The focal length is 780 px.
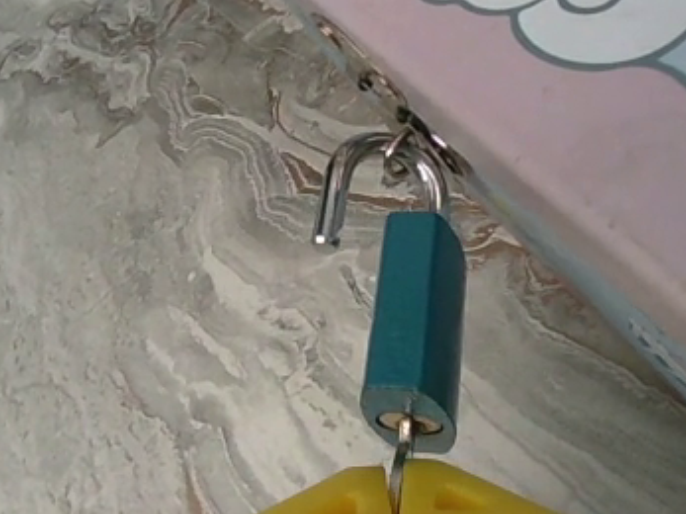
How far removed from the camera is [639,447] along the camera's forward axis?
0.128m

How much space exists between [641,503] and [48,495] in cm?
13.6

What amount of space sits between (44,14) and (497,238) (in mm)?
230

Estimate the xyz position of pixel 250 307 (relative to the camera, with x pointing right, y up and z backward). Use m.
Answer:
(-0.022, -0.012, -0.184)

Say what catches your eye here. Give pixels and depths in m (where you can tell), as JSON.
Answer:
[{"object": "pale blue cartoon tin", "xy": [681, 36]}, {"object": "key", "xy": [398, 453]}, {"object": "small teal padlock", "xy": [414, 317], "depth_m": 0.090}]

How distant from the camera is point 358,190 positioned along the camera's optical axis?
18.4 cm

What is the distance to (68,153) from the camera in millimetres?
252

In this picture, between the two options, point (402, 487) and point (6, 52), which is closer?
point (402, 487)

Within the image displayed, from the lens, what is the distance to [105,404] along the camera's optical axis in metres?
0.194

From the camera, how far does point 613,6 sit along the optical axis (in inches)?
2.93

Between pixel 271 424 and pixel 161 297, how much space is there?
5.2cm

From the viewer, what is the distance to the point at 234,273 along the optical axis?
7.55 inches

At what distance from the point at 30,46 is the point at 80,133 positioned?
2.78 inches

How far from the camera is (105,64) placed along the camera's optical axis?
0.874 ft

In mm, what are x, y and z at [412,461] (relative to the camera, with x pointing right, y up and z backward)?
(8, -24, -93)

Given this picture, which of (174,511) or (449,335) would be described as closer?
(449,335)

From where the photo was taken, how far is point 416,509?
8.0 centimetres

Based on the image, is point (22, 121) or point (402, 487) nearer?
point (402, 487)
